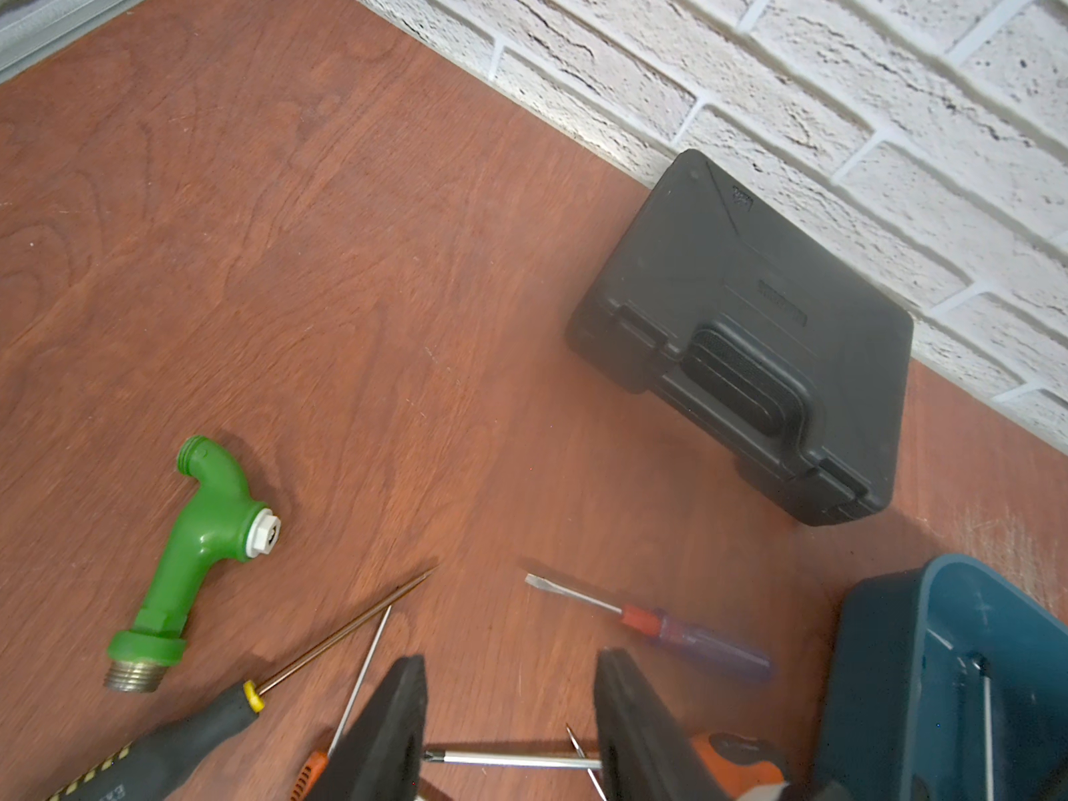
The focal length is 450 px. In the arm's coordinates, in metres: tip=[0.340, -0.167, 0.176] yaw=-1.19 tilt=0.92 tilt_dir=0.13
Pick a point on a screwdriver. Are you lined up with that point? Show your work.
Screwdriver: at (153, 765)
Where the gripper would land if it went straight down: (422, 635)
Error right in the image ≈ -0.105 m
Error up in the image ≈ -0.041 m
Image right, in the arm's axes = (cos(yaw), sin(yaw)) = (cos(-1.19), sin(-1.19)) = (0.372, -0.928)
Image up, in the arm's axes = (-sin(yaw), cos(yaw)) = (0.928, 0.372)
Move = error right × image right + error up × image up = -0.105 × (0.372, -0.928) + (-0.041) × (0.928, 0.372) = (-0.077, 0.082) m
Goal = tip + move = (0.340, -0.167) + (-0.077, 0.082) = (0.263, -0.085) m
Distance to move = √((-0.077)² + 0.082²) = 0.112 m
Lined up (within 0.02 m)? 0.112 ≥ 0.02, so no
